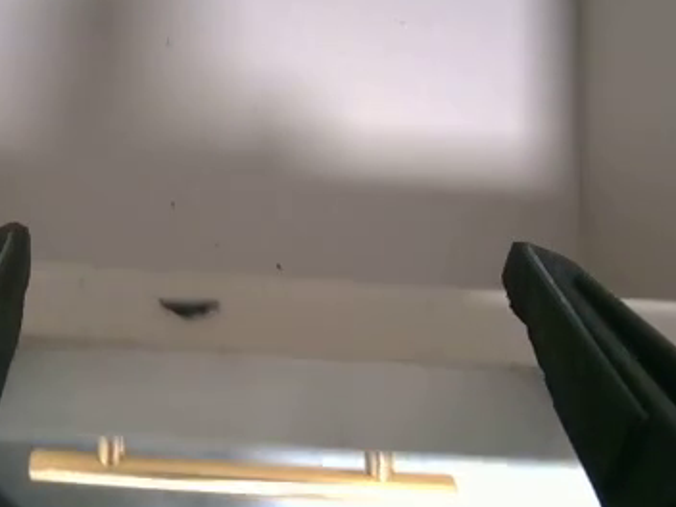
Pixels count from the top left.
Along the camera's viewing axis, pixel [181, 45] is 303 mm out.
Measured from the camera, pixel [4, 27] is 282 mm away.
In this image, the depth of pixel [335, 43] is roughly 317 mm.
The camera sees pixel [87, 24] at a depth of 291 mm.
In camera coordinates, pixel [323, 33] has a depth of 318 mm.
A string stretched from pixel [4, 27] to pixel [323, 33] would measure 156 mm.
